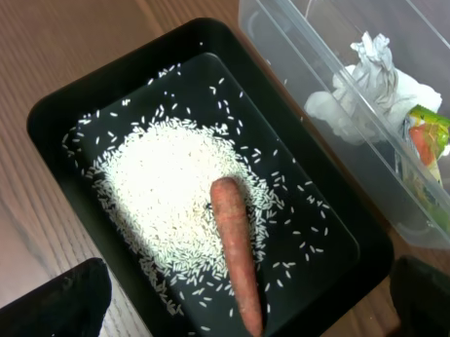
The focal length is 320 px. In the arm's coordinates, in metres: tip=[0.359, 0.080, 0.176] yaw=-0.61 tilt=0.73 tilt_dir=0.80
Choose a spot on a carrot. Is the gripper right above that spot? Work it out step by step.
Carrot: at (229, 206)
Going straight down, the gripper lands at: (215, 257)
Offset right in the picture ~ 0.009 m
Offset up in the picture ~ 0.040 m
Picture right, in the arm's axes = (cos(yaw), sin(yaw)) = (cos(-0.61), sin(-0.61)) = (0.820, -0.573)
Picture up, in the arm's axes = (-sin(yaw), cos(yaw)) = (0.573, 0.820)
Move = offset right * picture right + offset up * picture up = 0.009 * (0.820, -0.573) + 0.040 * (0.573, 0.820) = (0.030, 0.028) m
Target = tip + move = (0.359, 0.080) + (0.030, 0.028) = (0.389, 0.108) m
Distance to move = sqrt(0.030**2 + 0.028**2) = 0.041 m
Lined up (within 0.02 m)? 0.041 >= 0.02, so no
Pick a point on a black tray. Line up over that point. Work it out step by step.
Black tray: at (333, 279)
Going straight down, the gripper lands at: (215, 257)
Offset right in the picture ~ 0.104 m
Offset up in the picture ~ -0.018 m
Picture right, in the arm's axes = (cos(yaw), sin(yaw)) = (cos(-0.61), sin(-0.61)) = (0.820, -0.573)
Picture up, in the arm's axes = (-sin(yaw), cos(yaw)) = (0.573, 0.820)
Move = offset right * picture right + offset up * picture up = 0.104 * (0.820, -0.573) + (-0.018) * (0.573, 0.820) = (0.075, -0.074) m
Target = tip + move = (0.359, 0.080) + (0.075, -0.074) = (0.434, 0.006) m
Distance to move = sqrt(0.075**2 + (-0.074)**2) = 0.105 m
Lined up already (within 0.02 m)? 0.105 >= 0.02, so no
